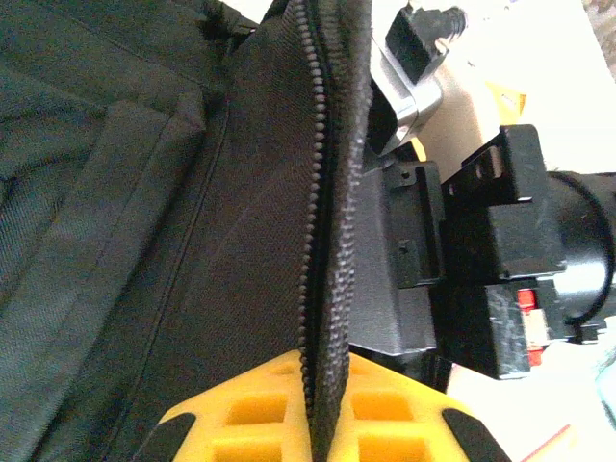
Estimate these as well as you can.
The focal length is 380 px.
farther from lens, the point at [506, 138] or the point at [559, 161] = The point at [559, 161].
the point at [481, 320] observed depth = 103 mm.
nearest pick (the point at [495, 255], the point at [356, 307]) = The point at [495, 255].
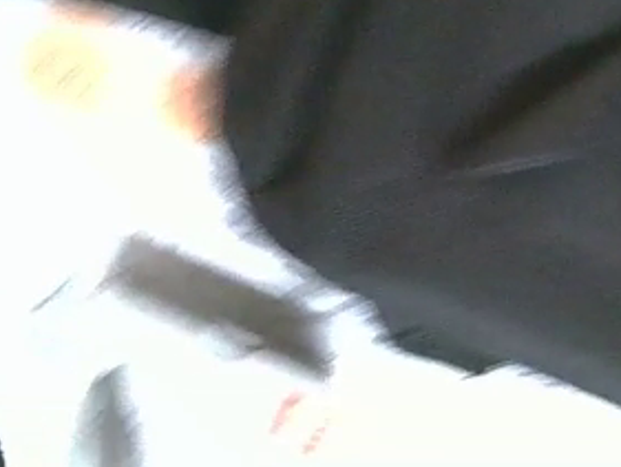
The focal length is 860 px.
farther from lens, the point at [513, 129] or the point at [211, 96] = The point at [211, 96].
the point at [427, 264] observed depth = 198 mm.
nearest pick (the point at [520, 242], the point at [202, 240]) = The point at [520, 242].
